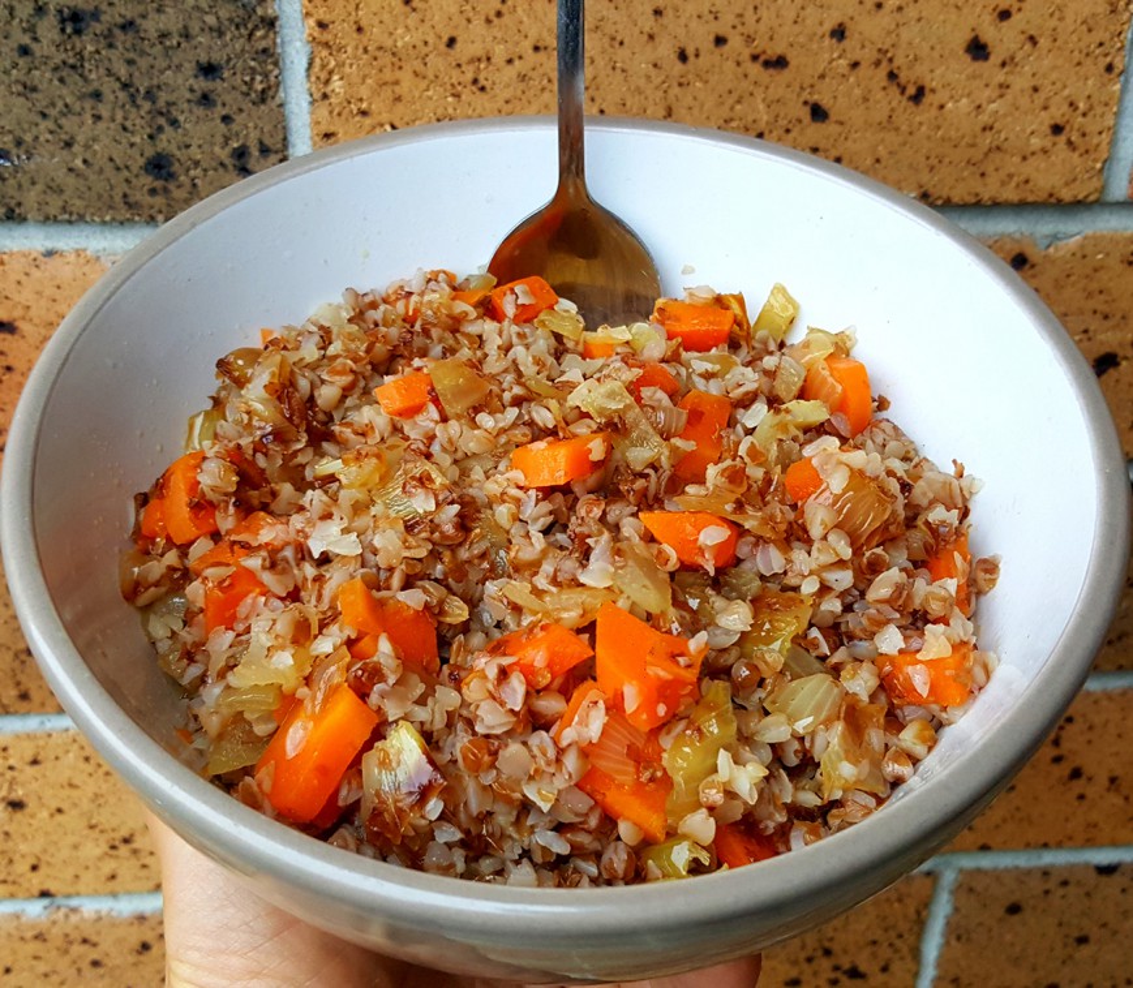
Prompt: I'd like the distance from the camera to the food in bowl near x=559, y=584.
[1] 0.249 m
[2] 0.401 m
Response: [1] 0.249 m

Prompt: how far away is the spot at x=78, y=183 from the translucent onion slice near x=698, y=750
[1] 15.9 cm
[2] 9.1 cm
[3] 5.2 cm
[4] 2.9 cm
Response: [1] 15.9 cm

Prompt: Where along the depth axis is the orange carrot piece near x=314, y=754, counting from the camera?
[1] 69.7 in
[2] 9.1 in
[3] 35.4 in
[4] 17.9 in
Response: [2] 9.1 in

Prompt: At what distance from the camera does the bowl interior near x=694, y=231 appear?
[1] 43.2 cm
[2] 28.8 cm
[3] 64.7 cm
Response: [2] 28.8 cm

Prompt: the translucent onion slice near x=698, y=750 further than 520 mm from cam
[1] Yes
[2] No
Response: [2] No

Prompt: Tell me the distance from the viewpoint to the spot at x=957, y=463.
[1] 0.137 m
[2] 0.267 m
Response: [2] 0.267 m

